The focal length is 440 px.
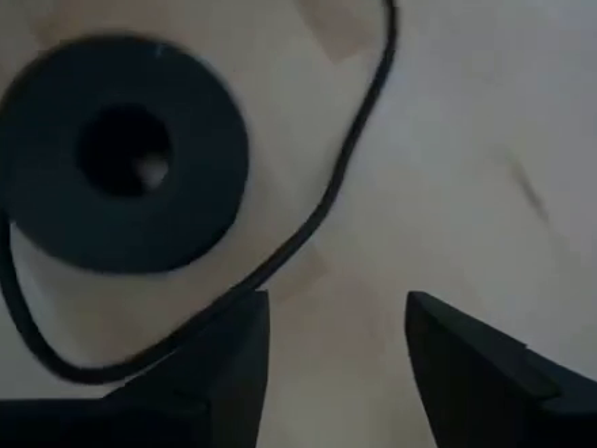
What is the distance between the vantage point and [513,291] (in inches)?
6.78

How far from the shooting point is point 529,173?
177mm

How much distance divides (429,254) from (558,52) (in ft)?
0.342

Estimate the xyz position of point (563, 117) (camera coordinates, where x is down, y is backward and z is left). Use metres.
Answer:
(-0.044, -0.182, -0.111)

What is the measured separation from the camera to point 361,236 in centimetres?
16.5

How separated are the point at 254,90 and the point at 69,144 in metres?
0.068

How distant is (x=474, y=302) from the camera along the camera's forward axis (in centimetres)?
16.9

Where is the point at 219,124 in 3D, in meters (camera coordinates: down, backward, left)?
(-0.029, -0.129, 0.023)

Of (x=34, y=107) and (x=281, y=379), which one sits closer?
(x=34, y=107)

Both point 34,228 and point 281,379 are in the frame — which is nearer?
point 34,228

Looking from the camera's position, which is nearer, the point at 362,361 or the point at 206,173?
the point at 206,173

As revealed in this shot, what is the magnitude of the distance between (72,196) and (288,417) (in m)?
0.102

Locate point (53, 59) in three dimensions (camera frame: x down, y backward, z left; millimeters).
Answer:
(-46, -124, 69)

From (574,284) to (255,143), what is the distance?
0.140 metres

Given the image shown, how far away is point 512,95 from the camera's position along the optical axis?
0.179 metres

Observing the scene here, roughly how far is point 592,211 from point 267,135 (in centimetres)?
13.7

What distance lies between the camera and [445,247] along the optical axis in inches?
6.68

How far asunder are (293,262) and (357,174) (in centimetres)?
4.1

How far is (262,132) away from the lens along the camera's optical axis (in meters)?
0.163

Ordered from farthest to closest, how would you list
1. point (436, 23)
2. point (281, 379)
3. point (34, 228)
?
point (436, 23) → point (281, 379) → point (34, 228)

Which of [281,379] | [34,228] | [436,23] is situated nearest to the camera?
[34,228]

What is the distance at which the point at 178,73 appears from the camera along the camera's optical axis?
128mm

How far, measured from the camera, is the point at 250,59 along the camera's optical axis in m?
0.164
